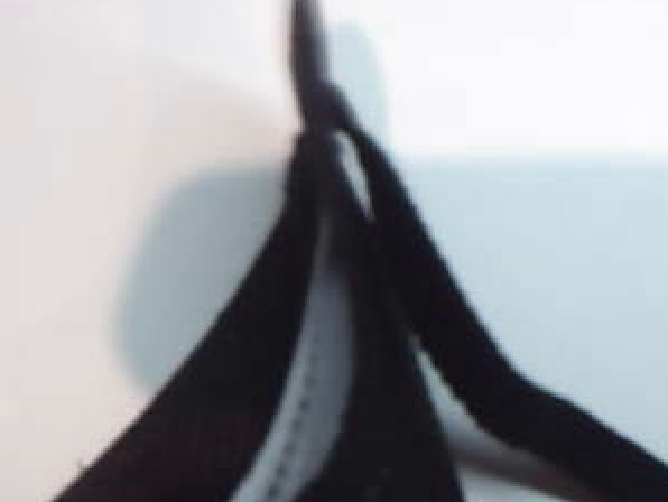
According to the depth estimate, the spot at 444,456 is 96 mm from the camera.
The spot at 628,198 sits 98 mm from the camera.
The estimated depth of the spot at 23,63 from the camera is 108 mm.
